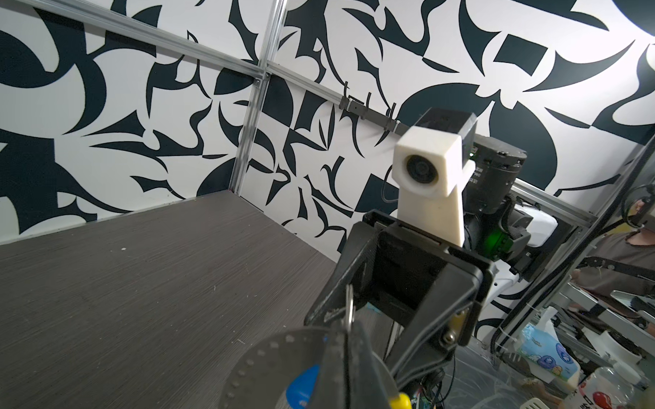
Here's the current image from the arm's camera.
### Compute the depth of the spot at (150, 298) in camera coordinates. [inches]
19.7

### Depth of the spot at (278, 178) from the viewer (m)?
0.927

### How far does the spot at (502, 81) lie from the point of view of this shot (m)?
0.571

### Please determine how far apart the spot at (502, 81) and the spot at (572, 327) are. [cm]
107.7

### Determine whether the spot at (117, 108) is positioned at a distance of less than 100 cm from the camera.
yes

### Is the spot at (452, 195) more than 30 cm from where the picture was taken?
no

